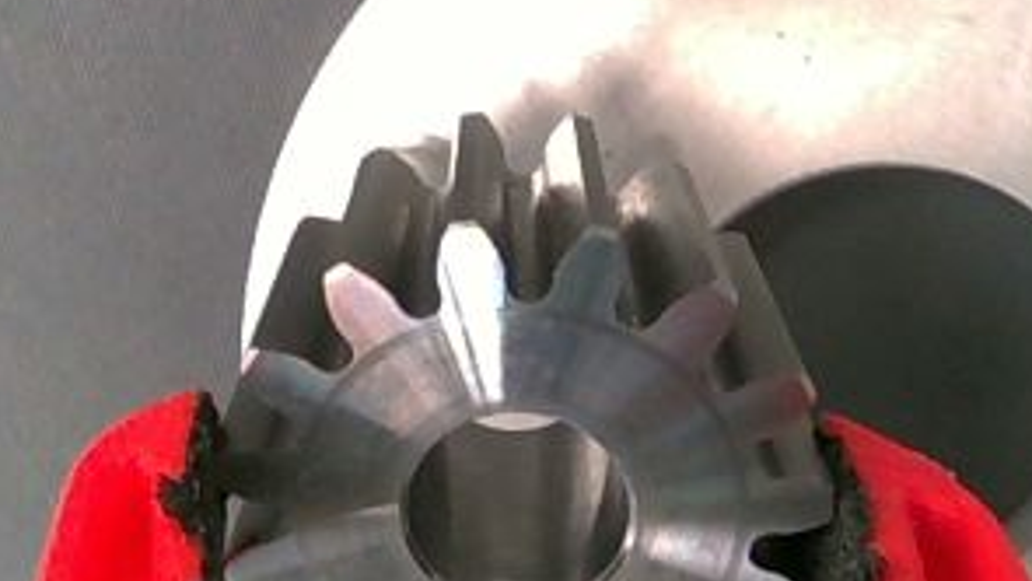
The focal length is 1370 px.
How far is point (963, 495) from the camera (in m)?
0.08
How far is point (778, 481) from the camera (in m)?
0.09
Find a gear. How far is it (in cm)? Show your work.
Pixel: (512, 495)
Endpoints: (233, 446), (810, 433)
Size in the image = √((810 - 233)² + (446 - 433)²) = 577 px
Physical size ≈ 3.9 cm
Distance from the camera = focal length · physical size / size in the image = 1370 · 3.9 / 577 = 9.3 cm
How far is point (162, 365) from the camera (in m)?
0.16
